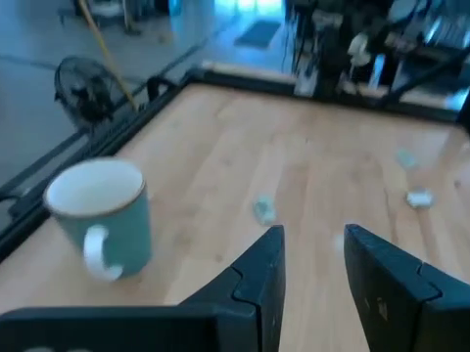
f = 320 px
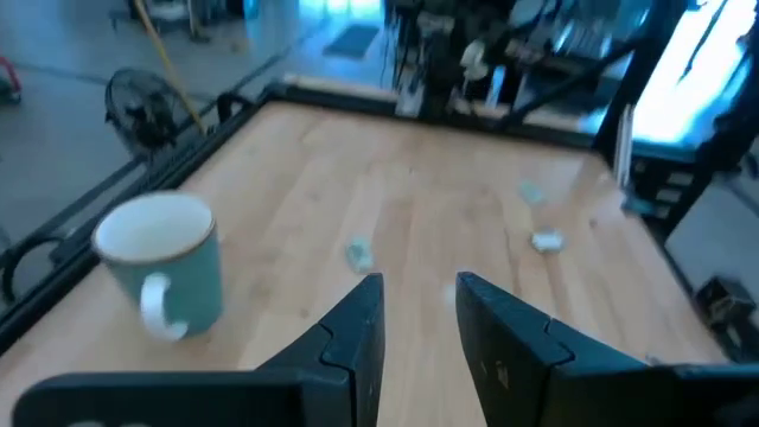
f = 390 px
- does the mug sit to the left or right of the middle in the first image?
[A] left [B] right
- A
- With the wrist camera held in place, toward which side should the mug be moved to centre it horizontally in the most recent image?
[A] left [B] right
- B
